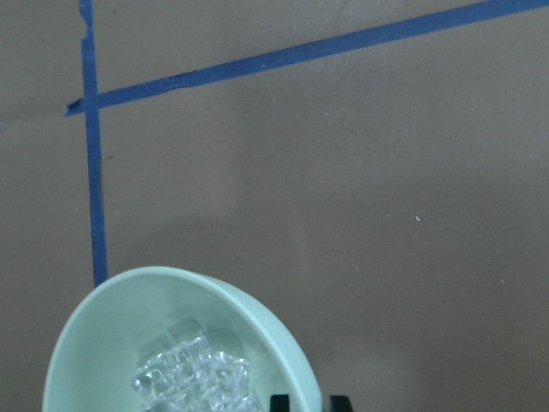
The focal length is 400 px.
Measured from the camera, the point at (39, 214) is 0.25m away.
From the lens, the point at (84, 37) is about 0.26m away.
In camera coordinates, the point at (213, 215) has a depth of 0.22m.
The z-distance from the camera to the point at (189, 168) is 0.23m.
